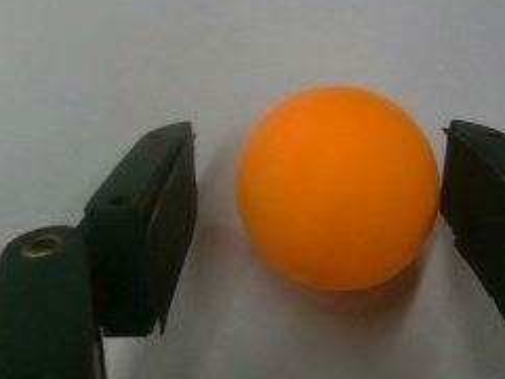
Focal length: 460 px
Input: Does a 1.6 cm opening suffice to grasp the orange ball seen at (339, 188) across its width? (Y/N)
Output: N.
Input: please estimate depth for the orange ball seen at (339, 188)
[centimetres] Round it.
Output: 8
